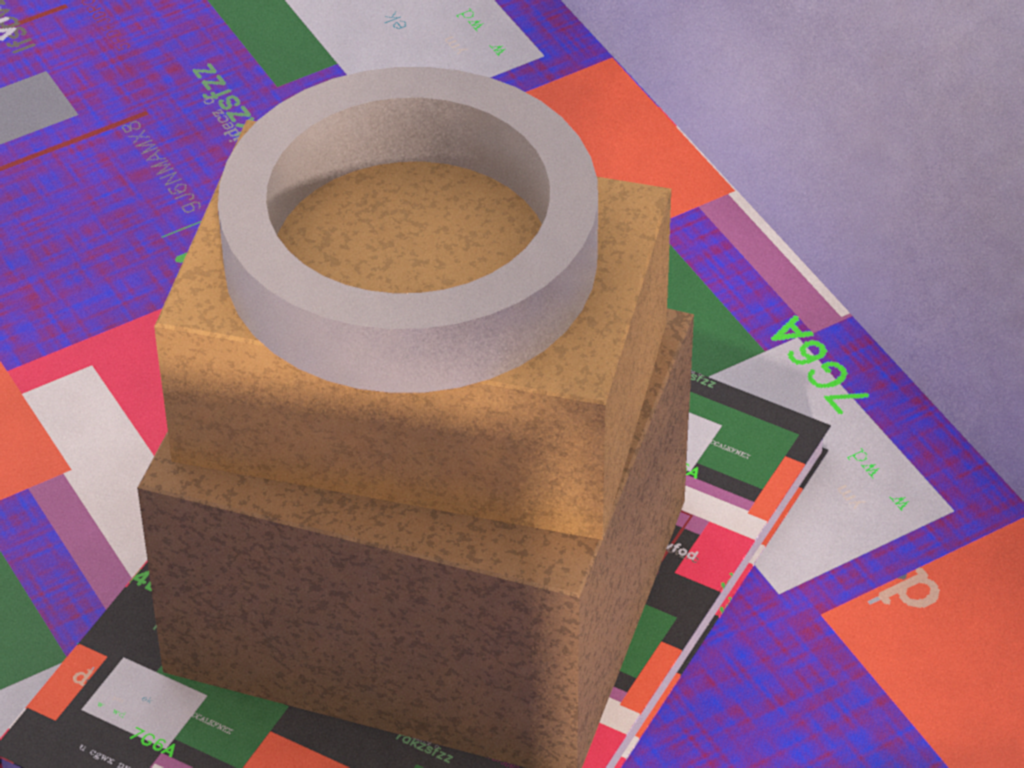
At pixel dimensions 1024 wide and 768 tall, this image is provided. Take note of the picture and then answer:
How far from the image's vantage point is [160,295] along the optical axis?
3.548 feet

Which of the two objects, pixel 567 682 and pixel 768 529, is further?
pixel 768 529

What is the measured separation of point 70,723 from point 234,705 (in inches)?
1.90

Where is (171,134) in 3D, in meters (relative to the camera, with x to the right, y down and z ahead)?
(-0.121, -0.088, 1.136)

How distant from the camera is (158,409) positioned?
3.431 ft

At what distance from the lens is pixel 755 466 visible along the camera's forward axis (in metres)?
1.010

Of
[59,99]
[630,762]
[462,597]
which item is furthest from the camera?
[59,99]

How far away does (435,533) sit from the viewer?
88.0cm

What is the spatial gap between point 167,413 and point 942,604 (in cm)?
25.7

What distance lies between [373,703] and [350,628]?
33 mm

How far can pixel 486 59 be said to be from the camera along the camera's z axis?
1162 millimetres

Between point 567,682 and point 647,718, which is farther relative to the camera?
point 647,718

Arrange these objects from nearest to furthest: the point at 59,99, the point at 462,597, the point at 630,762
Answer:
the point at 462,597, the point at 630,762, the point at 59,99

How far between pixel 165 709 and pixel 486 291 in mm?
192

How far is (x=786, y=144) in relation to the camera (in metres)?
1.067

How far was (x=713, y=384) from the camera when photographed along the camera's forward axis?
1.034 m

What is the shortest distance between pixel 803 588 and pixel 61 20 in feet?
1.224

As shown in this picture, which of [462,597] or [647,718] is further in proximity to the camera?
[647,718]

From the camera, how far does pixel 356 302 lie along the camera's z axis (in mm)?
829

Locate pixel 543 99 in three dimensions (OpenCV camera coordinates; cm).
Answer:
(1.1, -10.2, 114.7)

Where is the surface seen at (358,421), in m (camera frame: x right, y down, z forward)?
(-0.041, 0.010, 0.866)

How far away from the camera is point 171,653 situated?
37.24 inches

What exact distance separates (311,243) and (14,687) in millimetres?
185
